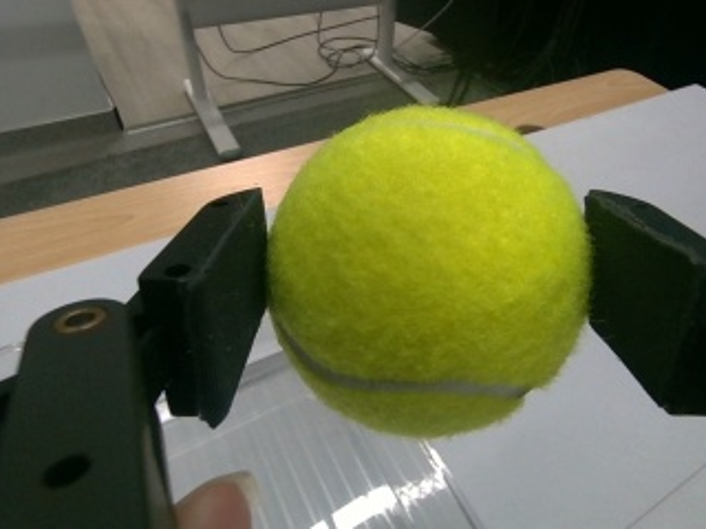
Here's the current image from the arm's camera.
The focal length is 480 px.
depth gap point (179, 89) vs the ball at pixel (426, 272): 73.5 in.
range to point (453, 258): 2.6 in.
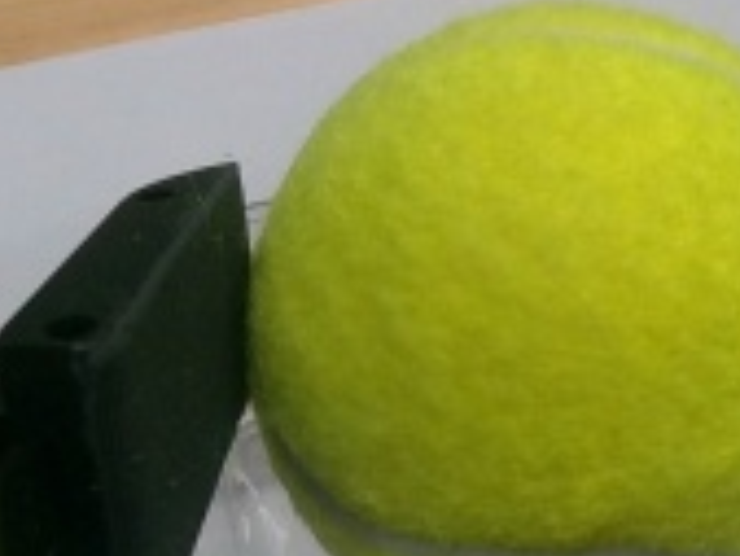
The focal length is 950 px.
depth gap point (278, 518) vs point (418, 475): 5.5 in.
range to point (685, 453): 2.6 in.
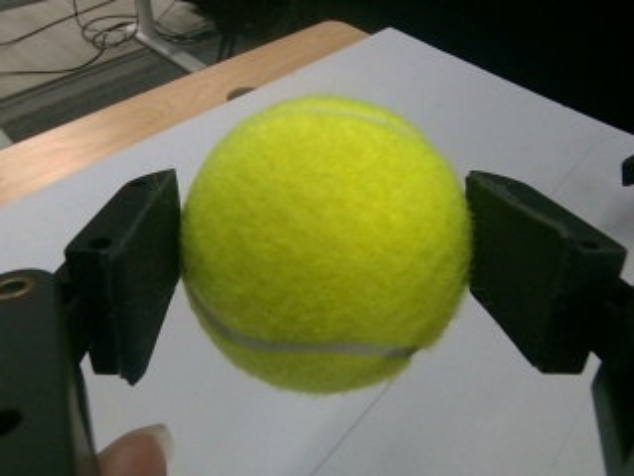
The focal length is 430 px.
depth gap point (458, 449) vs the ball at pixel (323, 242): 7.0 in.
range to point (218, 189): 2.9 in.
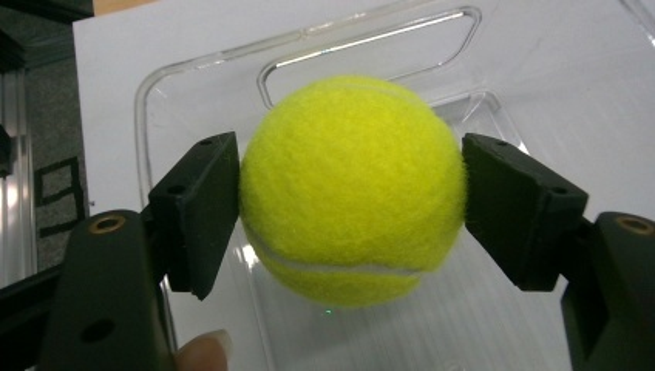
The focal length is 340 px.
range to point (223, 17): 8.4 in.
